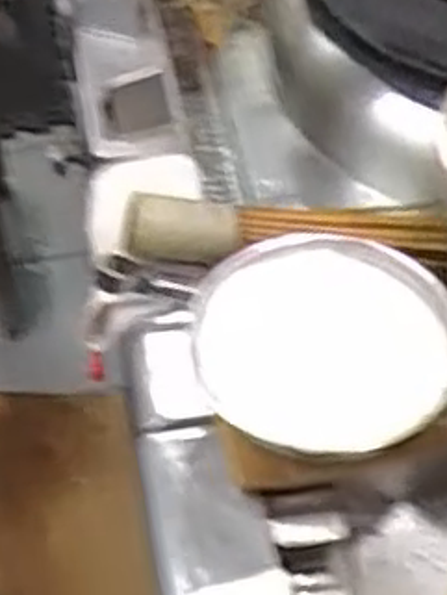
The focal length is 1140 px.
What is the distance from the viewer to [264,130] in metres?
1.105

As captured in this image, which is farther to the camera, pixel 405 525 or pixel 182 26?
pixel 182 26

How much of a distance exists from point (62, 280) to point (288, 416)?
108.8 cm

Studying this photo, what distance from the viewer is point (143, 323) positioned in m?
0.825

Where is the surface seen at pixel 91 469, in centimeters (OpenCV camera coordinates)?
(-19.6, 25.6, 169.3)

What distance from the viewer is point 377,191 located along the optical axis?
990mm

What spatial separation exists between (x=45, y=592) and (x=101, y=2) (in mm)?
828

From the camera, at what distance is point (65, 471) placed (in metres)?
1.703

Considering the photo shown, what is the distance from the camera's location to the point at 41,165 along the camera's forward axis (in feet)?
6.710

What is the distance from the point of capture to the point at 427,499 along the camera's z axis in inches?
30.73

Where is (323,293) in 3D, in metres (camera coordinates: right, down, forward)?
(0.070, -0.003, 0.795)

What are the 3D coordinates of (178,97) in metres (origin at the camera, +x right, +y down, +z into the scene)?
(-0.042, -0.191, 1.083)

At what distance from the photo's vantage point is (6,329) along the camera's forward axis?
6.177 ft

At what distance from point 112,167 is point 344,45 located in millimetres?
242

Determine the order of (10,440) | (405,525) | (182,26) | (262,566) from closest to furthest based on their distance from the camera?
(262,566), (405,525), (182,26), (10,440)

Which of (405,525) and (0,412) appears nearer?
(405,525)

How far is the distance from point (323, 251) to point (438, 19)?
0.248 m

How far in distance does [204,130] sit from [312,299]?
11.02 inches

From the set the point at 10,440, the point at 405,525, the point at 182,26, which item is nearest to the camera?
the point at 405,525

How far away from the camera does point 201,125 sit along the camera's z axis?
102.3 centimetres

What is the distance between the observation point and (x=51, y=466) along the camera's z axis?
1.712m

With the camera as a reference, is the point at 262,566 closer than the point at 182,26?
Yes

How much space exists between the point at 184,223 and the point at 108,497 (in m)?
0.881
